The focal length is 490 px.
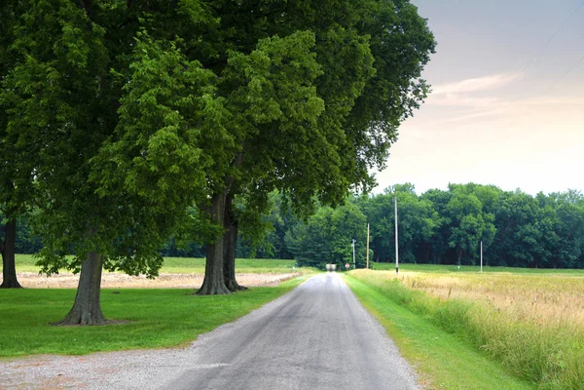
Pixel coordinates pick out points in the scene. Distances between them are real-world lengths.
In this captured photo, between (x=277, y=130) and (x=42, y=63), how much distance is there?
872 centimetres

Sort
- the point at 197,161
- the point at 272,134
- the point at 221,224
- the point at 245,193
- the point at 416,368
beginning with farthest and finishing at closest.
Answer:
the point at 245,193
the point at 221,224
the point at 272,134
the point at 197,161
the point at 416,368

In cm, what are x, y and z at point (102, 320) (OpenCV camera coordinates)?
(-637, 421, 1659)

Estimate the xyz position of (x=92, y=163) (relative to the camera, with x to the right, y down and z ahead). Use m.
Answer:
(-5.82, -0.92, 14.42)

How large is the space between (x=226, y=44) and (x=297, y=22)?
3759mm

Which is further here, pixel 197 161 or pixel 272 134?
pixel 272 134

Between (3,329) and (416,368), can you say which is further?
(3,329)

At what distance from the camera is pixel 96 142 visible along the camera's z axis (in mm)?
14938

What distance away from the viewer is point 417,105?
29.9 metres

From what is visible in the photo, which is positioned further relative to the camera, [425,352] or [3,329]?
[3,329]

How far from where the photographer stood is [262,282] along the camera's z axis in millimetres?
48406

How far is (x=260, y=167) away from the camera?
25.0 m

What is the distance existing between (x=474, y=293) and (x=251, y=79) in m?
15.6

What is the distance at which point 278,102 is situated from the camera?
592 inches

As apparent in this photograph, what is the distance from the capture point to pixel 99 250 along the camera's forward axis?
15023 mm

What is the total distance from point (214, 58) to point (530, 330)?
41.9 feet

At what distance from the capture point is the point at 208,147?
13641 mm

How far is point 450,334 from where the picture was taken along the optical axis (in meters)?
14.6

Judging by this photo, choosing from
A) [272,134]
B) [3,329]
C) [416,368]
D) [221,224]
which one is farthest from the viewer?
[221,224]

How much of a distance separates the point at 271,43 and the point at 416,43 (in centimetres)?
1418

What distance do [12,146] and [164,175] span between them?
589cm

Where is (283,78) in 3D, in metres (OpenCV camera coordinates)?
(-0.25, -3.50, 14.87)

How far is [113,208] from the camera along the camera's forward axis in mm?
15492
